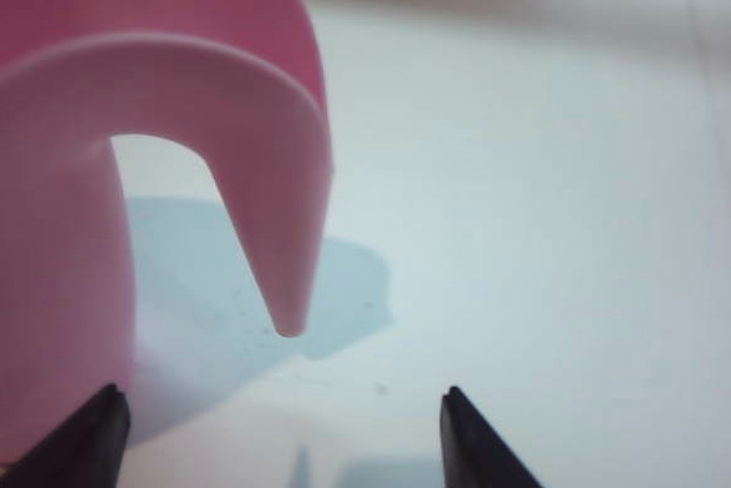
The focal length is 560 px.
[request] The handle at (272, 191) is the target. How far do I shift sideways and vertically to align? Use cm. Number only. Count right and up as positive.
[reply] -1.0, 0.2
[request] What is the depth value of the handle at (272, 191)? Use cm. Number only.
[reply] 15.0
